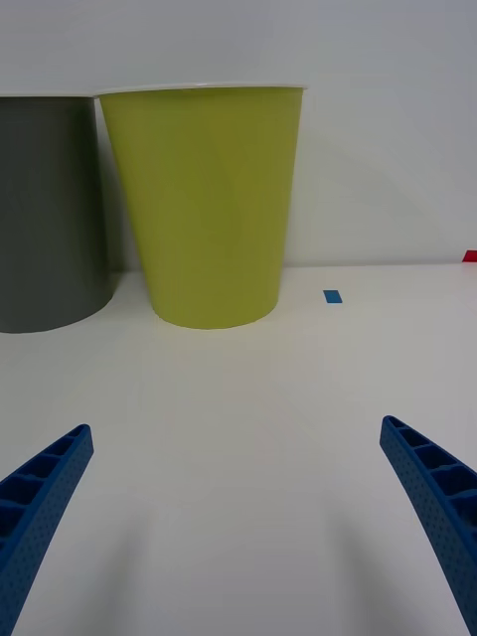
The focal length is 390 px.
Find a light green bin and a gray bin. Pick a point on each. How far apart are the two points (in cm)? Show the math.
Light green bin: pixel (207, 205), depth ~ 35.4 cm
Gray bin: pixel (48, 214), depth ~ 37.9 cm
Offset across the image ~ 15.8 cm
Depth offset = 37.9 - 35.4 = 2.5 cm
Total distance = sqrt(offset across the image**2 + depth offset**2) = sqrt(15.8**2 + 2.5**2) = 16.0 cm
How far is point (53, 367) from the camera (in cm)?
37.0
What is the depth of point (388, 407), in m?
0.311
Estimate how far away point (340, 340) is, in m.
0.402
